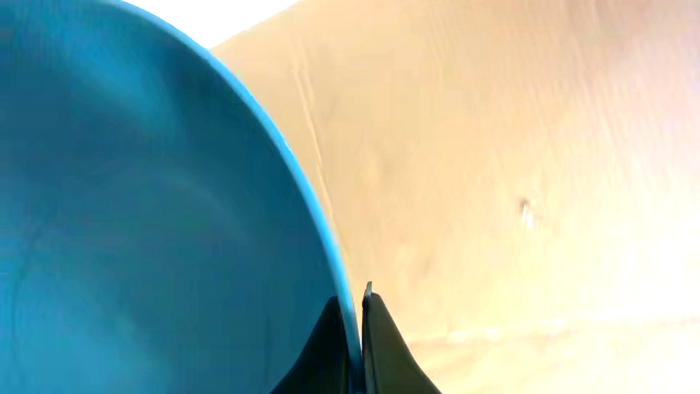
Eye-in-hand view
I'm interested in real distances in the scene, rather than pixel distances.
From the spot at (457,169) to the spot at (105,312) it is 30.6 centimetres.
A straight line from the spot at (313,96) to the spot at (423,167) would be 14.8 centimetres long.
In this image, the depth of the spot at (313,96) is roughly 40.1 centimetres.
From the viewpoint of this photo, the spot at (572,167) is 31.9 centimetres away.
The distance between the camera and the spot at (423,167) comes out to 36.5 centimetres.
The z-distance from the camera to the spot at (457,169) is 35.4 centimetres.
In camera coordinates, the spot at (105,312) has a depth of 13.9 centimetres.
